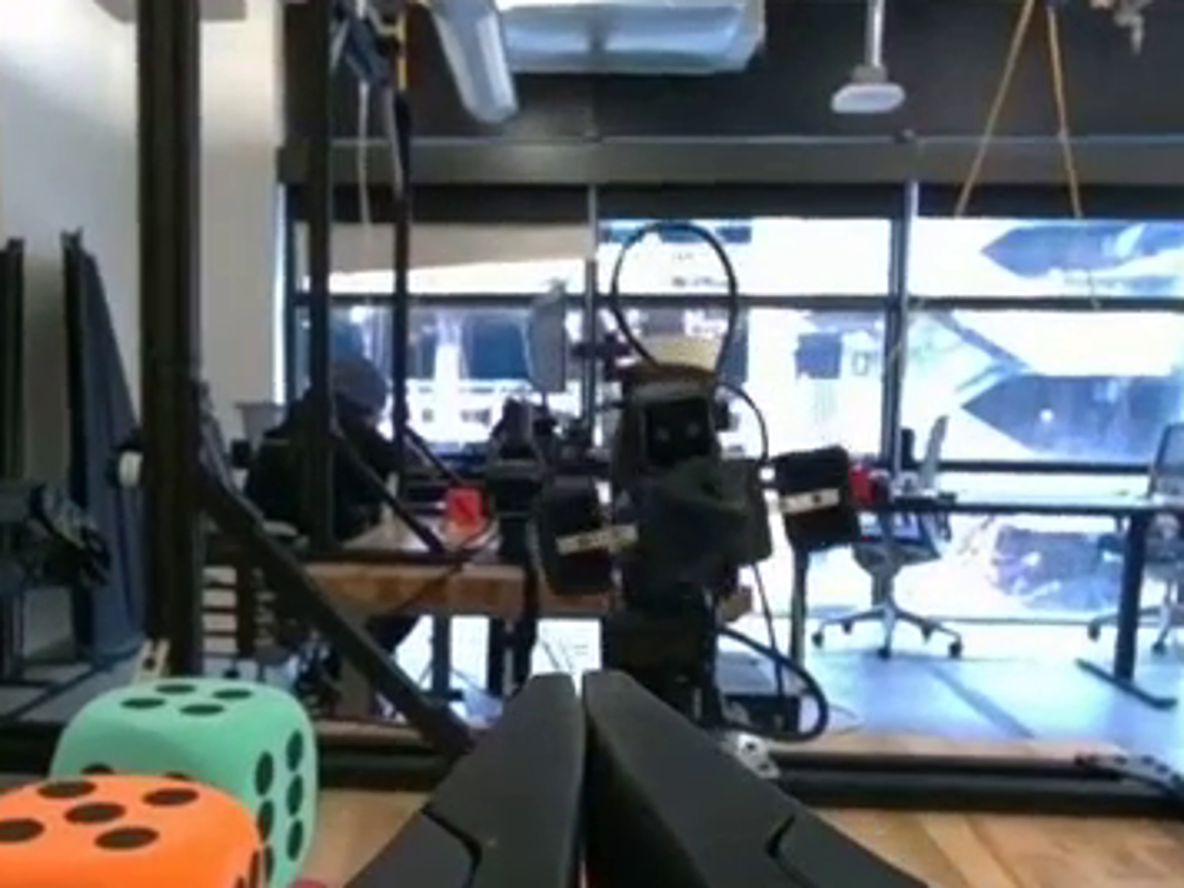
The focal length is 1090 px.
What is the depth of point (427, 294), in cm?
484.0
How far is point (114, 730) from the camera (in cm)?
39.3
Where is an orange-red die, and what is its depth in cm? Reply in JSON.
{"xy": [108, 859], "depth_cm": 27.6}
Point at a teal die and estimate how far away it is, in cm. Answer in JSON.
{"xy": [217, 733], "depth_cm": 39.7}
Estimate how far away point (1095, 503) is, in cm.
440.5
